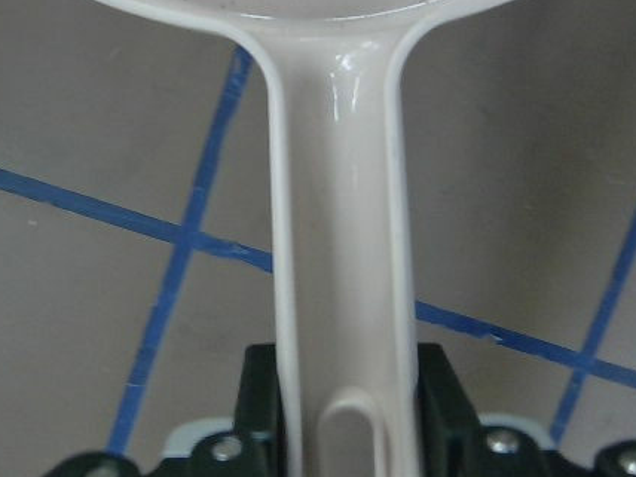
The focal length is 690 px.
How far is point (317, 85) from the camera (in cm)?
15.1
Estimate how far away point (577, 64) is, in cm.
36.8
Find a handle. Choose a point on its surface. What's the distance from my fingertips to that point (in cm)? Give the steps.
Where the fingertips would meet: at (342, 385), depth ≈ 16.0 cm
Handle: at (345, 341), depth ≈ 14.7 cm
Ahead = object depth - fingertip depth = 14.7 - 16.0 = -1.3 cm
Right of the fingertips ≈ 0.0 cm
Down from the fingertips ≈ -1.4 cm
Total distance = sqrt(ahead^2 + right^2 + down^2) = sqrt((-1.3)^2 + 0.0^2 + (-1.4)^2) = 1.9 cm
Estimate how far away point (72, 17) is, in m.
0.332
